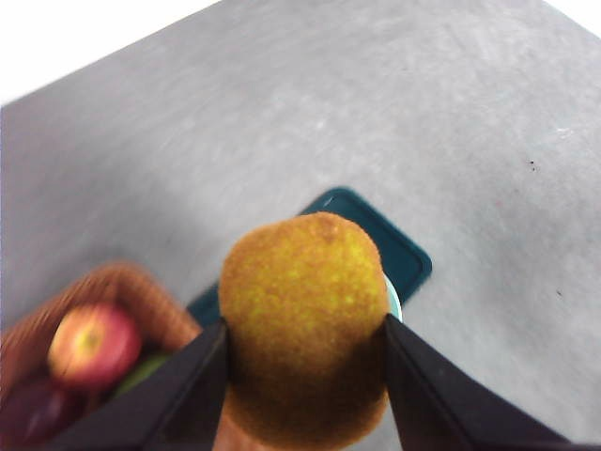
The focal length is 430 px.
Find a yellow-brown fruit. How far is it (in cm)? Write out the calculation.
Position in the image: (306, 324)
Opposite edges: (229, 331), (377, 331)
Span in pixels = 377 - 229 = 148 px
Actual span ≈ 4.0 cm
Distance = focal length · actual span / span in pixels = 430 · 4.0 / 148 = 11.6 cm
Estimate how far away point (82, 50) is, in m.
0.563
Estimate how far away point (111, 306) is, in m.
0.391
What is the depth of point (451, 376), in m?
0.087
